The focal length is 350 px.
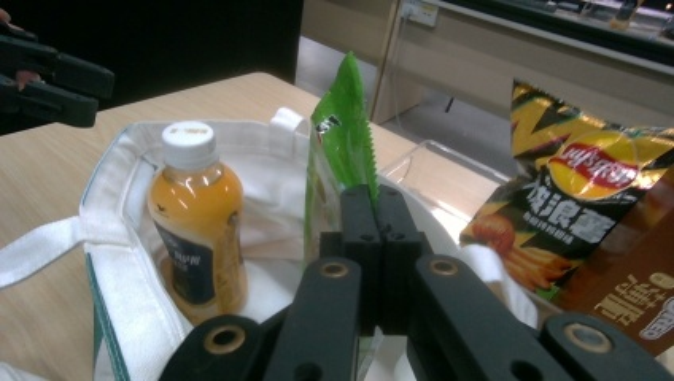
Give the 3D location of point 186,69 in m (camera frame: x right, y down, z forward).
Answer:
(-0.609, -0.498, 1.401)

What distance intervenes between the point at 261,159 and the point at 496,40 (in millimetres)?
1427

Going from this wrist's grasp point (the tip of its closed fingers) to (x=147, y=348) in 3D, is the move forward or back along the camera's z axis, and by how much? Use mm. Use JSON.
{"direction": "forward", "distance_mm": 34}

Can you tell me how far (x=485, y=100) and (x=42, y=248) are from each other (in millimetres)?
1632

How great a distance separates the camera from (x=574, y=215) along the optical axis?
0.878ft

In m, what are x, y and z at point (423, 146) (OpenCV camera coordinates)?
(0.105, -0.054, 0.418)

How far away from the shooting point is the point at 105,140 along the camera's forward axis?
45.9cm

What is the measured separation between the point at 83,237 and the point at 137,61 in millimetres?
1283

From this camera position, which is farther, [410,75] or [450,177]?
[410,75]

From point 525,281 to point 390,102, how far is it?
5.518 ft

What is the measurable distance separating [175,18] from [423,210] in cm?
138.9

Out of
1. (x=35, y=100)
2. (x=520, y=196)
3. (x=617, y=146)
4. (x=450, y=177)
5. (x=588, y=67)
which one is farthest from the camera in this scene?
(x=588, y=67)

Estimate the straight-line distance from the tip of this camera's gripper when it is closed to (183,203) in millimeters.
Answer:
138

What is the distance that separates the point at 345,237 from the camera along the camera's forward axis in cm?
8.0

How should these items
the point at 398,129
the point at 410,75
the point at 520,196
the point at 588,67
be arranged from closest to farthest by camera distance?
the point at 520,196 → the point at 588,67 → the point at 410,75 → the point at 398,129

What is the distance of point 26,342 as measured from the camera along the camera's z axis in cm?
25.5

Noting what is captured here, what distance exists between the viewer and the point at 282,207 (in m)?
0.309

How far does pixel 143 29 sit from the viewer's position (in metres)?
1.193

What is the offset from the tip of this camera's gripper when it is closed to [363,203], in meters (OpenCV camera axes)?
(-0.001, -0.003, -0.015)

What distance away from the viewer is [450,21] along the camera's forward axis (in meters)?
1.460

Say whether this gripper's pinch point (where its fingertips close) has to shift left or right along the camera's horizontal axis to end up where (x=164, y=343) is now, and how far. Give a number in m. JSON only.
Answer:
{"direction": "left", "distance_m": 0.084}

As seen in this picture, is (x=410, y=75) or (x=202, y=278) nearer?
(x=202, y=278)

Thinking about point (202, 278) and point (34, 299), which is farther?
point (34, 299)

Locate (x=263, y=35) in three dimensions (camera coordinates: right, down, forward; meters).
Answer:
(-0.312, -0.660, 1.462)

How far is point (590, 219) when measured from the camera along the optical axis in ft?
0.859

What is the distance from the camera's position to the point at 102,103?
1.206 metres

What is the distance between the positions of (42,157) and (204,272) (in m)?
0.324
